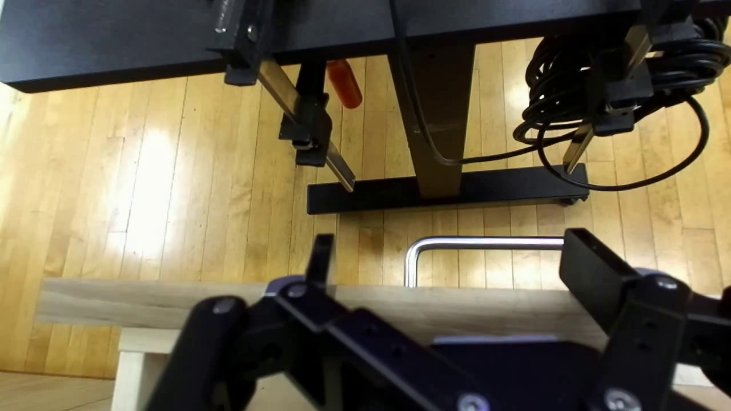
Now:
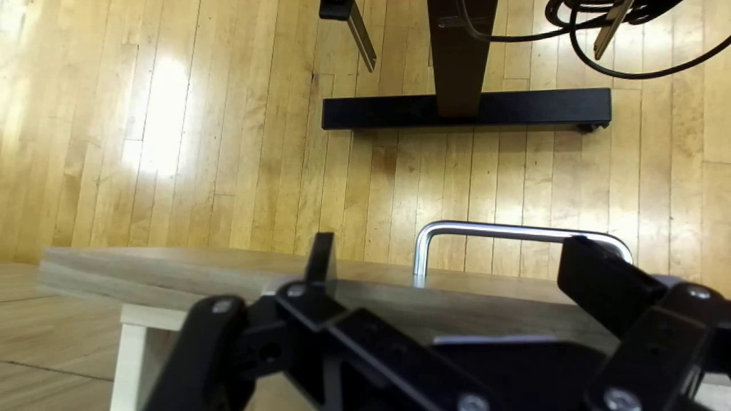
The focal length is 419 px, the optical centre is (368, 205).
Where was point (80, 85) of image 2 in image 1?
[64, 179]
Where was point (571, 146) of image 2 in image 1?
[554, 219]
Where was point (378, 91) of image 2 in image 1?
[362, 173]
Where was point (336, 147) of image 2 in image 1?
[323, 230]
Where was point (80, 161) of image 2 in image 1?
[62, 256]
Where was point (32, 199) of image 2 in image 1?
[9, 298]
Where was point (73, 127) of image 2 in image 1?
[55, 222]
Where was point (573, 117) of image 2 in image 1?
[552, 192]
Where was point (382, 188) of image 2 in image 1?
[370, 269]
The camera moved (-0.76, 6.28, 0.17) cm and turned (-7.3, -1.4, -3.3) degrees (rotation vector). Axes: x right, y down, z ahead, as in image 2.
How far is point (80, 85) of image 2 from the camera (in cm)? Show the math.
Match in image 1: (64, 179)
Lens distortion: small
Corrected for the turn = (64, 179) rotated by (7.3, 1.4, 3.3) degrees = (77, 108)
Parallax in y = 108 − 85 = 23 px
Pixels from centre = 108 − 205 = -97 px
Depth = (focal length × move down − pixels from centre × move ahead) ÷ parallax = (419 × 6.28 − (-97) × 0.17) ÷ 23 = (2631.32 − (-16.49)) ÷ 23 = 2647.81 ÷ 23 = 115.1 cm
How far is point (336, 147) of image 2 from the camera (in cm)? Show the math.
Match in image 1: (323, 230)
Lens distortion: small
Corrected for the turn = (323, 230) rotated by (7.3, 1.4, 3.3) degrees = (333, 174)
Parallax in y = 174 − 147 = 27 px
Pixels from centre = 174 − 205 = -31 px
Depth = (focal length × move down − pixels from centre × move ahead) ÷ parallax = (419 × 6.28 − (-31) × 0.17) ÷ 27 = (2631.32 − (-5.27)) ÷ 27 = 2636.59 ÷ 27 = 97.7 cm
